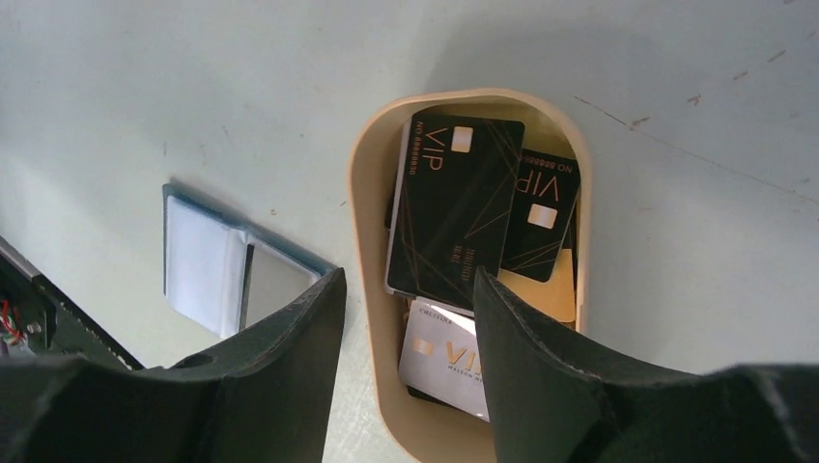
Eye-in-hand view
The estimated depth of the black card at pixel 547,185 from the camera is 0.176 metres.
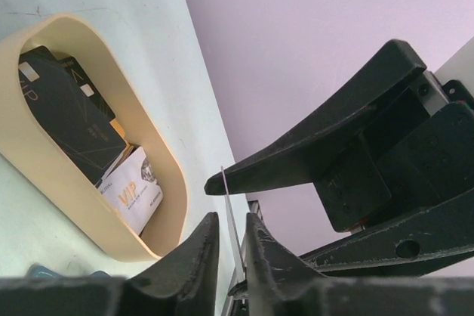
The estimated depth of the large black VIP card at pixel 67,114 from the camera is 0.210 metres.
